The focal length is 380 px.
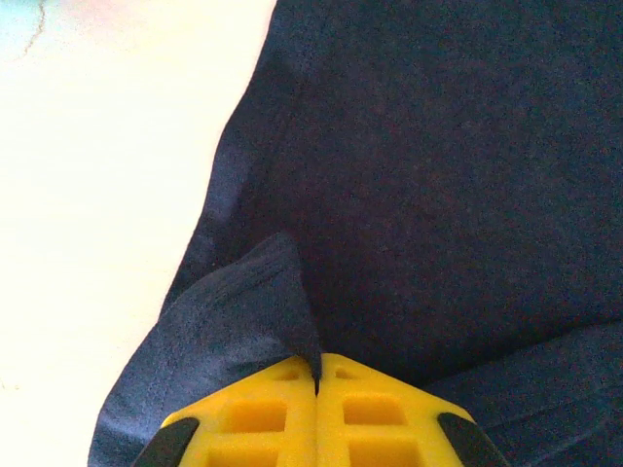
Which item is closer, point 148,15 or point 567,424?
point 567,424

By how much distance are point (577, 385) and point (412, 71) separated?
141mm

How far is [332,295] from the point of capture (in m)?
0.15

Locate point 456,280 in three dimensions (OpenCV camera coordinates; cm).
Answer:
(5.8, 1.9, 15.3)

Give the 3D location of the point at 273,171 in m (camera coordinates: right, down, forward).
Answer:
(-0.016, -0.025, 0.159)

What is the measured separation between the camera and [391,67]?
0.17 metres

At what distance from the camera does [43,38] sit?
0.570 feet

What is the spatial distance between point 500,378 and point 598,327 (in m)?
0.04

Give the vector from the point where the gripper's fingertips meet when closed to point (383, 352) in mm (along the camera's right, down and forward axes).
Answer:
(26, 12, 56)

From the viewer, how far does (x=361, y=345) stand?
0.15 m

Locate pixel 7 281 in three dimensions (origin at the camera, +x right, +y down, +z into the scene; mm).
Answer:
(-130, 21, 161)

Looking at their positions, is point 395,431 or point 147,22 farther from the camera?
point 147,22

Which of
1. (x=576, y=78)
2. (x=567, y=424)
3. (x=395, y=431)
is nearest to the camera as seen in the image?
(x=395, y=431)

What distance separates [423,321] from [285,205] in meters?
0.07

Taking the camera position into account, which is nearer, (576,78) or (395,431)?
(395,431)

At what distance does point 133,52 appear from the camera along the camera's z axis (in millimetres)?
171

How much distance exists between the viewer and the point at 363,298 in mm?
153

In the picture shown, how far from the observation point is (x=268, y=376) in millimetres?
79

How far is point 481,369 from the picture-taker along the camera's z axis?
0.15 m

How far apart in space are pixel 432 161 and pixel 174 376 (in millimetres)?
128

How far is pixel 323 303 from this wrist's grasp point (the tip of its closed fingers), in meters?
0.06

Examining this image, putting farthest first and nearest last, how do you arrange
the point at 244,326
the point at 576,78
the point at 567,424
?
the point at 576,78
the point at 567,424
the point at 244,326

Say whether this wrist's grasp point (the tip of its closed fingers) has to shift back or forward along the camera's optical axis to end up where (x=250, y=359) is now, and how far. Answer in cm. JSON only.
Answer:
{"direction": "forward", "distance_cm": 2.3}

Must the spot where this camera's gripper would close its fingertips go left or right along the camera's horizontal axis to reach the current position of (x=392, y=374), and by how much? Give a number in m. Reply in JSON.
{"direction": "right", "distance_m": 0.030}

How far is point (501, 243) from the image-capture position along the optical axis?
0.507ft

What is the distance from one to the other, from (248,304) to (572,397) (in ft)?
0.41

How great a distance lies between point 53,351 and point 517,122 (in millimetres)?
217
